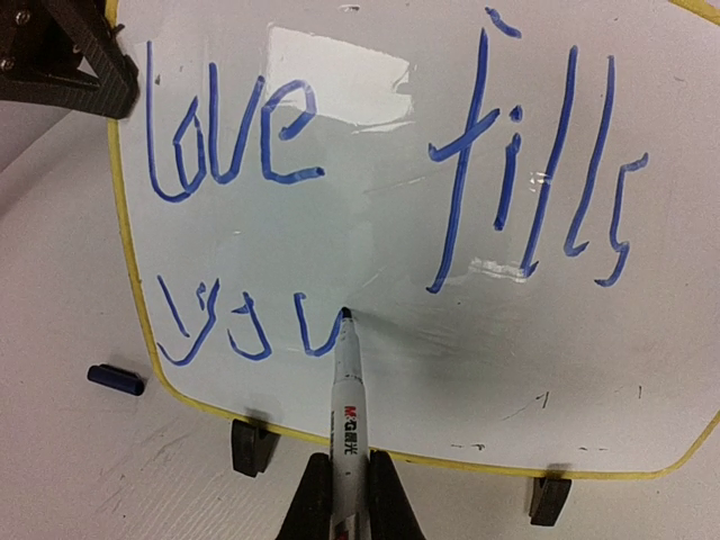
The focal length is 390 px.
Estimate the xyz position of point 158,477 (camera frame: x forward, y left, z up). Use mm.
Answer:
(186, 113, -121)

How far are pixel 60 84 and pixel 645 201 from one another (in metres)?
0.22

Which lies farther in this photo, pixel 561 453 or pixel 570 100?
pixel 561 453

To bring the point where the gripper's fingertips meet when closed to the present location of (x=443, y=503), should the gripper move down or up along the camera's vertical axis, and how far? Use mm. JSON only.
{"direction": "down", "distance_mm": 72}

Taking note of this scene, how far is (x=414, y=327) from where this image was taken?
0.14m

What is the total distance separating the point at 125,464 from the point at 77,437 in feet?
0.15

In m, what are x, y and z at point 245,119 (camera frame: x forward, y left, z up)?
(0.117, 0.034, 0.049)

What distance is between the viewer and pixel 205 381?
0.594ft

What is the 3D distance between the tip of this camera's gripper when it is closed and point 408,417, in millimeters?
73

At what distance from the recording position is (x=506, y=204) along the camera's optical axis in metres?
0.11

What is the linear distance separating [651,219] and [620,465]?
0.446 ft

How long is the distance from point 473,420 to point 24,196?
0.49m

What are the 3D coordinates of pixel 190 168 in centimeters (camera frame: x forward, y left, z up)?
(12.8, 5.8, 3.7)

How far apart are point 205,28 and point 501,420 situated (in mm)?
189

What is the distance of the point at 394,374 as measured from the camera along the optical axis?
0.15 meters

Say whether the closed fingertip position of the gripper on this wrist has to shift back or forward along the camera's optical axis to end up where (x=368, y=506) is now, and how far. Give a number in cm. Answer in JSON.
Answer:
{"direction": "back", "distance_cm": 1.7}

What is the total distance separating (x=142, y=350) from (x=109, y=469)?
0.274 feet

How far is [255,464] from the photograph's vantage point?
0.17m

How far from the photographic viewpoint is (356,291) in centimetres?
13.8

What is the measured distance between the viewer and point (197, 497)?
18.1 centimetres

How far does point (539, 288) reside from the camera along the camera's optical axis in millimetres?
122

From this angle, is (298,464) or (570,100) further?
(298,464)

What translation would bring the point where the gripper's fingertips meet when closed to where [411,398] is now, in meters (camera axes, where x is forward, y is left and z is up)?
(0.062, -0.023, -0.002)

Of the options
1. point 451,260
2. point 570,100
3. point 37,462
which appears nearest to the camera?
point 570,100

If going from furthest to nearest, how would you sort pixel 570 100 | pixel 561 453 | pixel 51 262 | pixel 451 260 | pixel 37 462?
1. pixel 51 262
2. pixel 37 462
3. pixel 561 453
4. pixel 451 260
5. pixel 570 100

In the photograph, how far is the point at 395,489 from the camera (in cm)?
7.3

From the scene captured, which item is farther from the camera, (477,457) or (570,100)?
(477,457)
